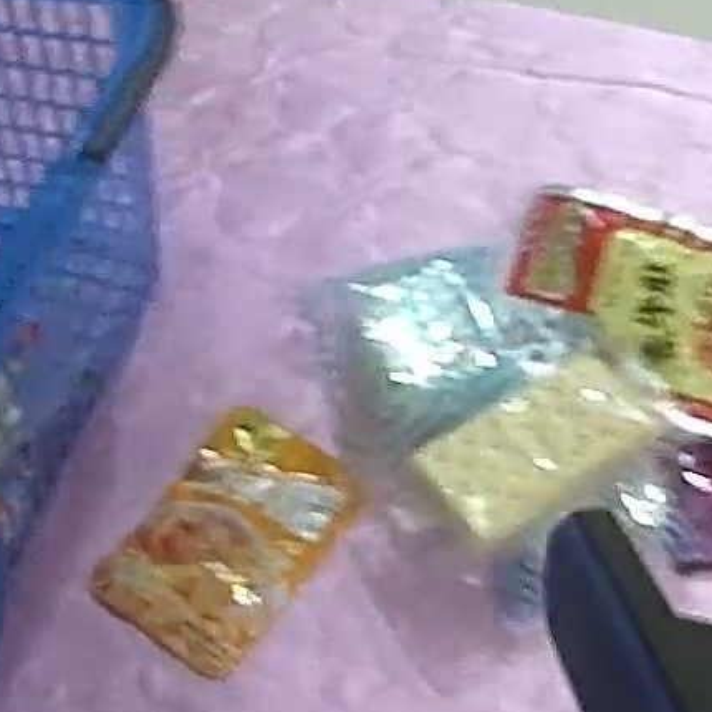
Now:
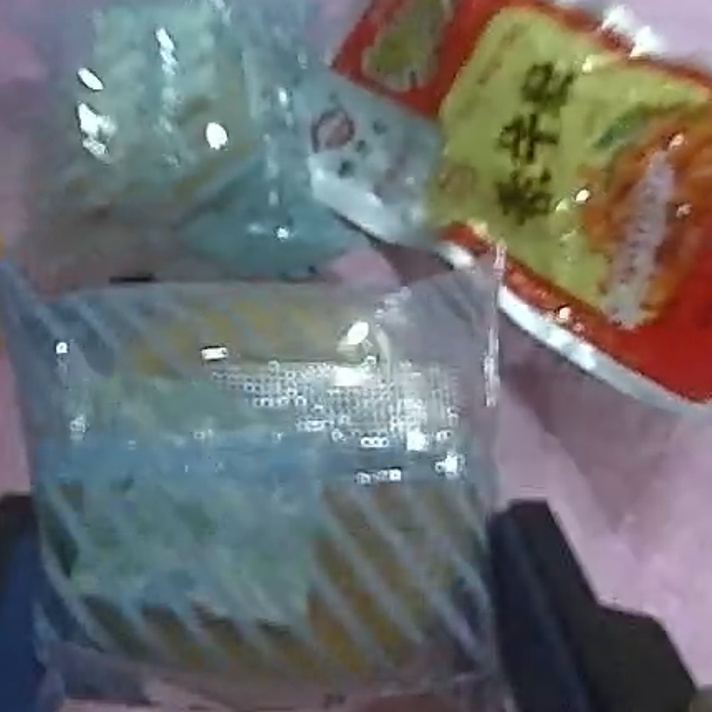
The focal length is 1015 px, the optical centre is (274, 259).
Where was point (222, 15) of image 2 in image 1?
[448, 275]
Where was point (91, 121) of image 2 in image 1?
[393, 363]
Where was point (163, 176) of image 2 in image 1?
[454, 388]
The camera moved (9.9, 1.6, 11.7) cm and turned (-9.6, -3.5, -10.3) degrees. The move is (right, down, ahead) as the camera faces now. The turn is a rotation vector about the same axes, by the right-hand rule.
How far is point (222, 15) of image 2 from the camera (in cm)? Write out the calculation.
In image 1: (448, 275)
Lens distortion: small
Without the rotation = (448, 275) rotated by (9.6, 3.5, 10.3) degrees = (524, 141)
Parallax in x = 524 − 222 = 302 px
Pixels from centre = 524 − 274 = 250 px
Depth = (focal length × move right − pixels from centre × move ahead) / parallax = (1015 × 9.9 − 250 × 11.7) / 302 = (10048.5 − 2925) / 302 = 7123.5 / 302 = 23.6 cm
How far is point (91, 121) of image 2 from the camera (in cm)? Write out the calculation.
In image 1: (393, 363)
Lens distortion: small
Without the rotation = (393, 363) rotated by (9.6, 3.5, 10.3) degrees = (450, 219)
Parallax in x = 450 − 91 = 359 px
Pixels from centre = 450 − 274 = 176 px
Depth = (focal length × move right − pixels from centre × move ahead) / parallax = (1015 × 9.9 − 176 × 11.7) / 359 = (10048.5 − 2059.2) / 359 = 7989.3 / 359 = 22.3 cm
